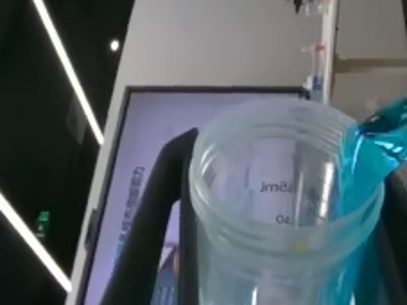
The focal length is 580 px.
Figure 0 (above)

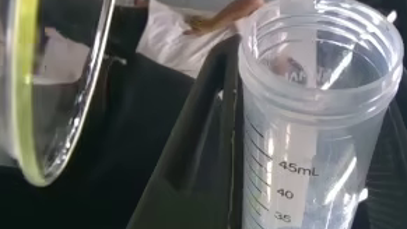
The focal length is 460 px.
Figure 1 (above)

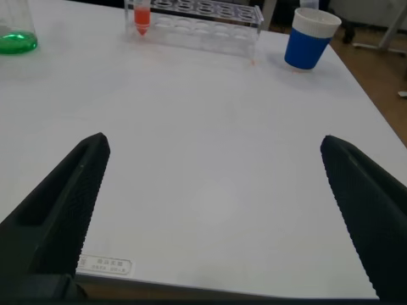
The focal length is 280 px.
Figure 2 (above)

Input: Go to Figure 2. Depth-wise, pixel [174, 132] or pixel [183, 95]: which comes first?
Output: Pixel [174, 132]
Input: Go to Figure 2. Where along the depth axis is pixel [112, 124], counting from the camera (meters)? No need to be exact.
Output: ~0.3 metres
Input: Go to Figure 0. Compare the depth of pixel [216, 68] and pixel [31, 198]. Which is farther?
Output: Pixel [31, 198]
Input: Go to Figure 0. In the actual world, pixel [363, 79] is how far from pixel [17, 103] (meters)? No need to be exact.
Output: ~2.5 metres
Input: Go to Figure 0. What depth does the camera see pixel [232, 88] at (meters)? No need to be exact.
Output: ~3.6 metres
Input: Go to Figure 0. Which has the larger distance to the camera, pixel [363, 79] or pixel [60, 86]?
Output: Pixel [60, 86]
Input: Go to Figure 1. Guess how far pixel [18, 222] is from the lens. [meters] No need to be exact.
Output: ~0.6 metres
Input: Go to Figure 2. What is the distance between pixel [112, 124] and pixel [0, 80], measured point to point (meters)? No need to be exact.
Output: ~0.2 metres
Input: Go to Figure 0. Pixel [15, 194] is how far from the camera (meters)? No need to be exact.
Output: ~4.3 metres
